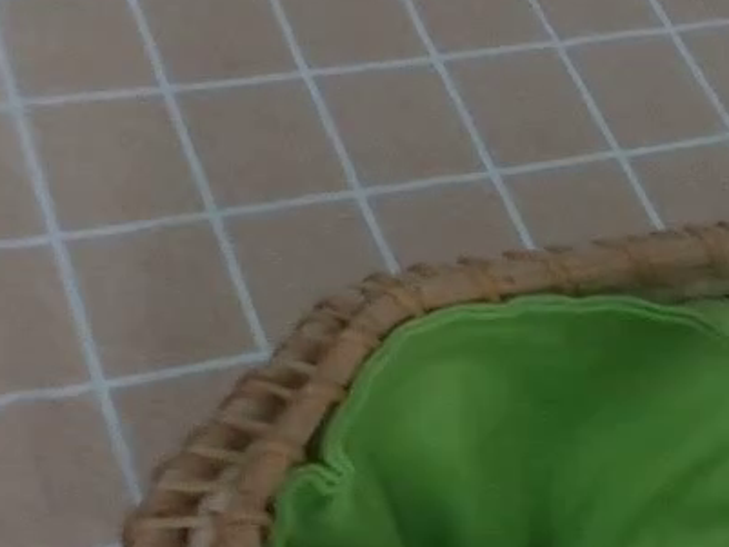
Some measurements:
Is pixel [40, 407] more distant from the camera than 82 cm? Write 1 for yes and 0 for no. 0
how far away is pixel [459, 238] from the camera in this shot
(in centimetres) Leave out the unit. 48.6
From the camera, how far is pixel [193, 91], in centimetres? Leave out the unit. 51.8
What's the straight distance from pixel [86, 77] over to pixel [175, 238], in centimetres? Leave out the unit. 7.1
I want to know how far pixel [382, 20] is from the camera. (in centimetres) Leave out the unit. 55.1
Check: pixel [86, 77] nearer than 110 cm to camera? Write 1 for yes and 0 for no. 1
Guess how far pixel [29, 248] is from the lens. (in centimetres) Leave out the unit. 46.6
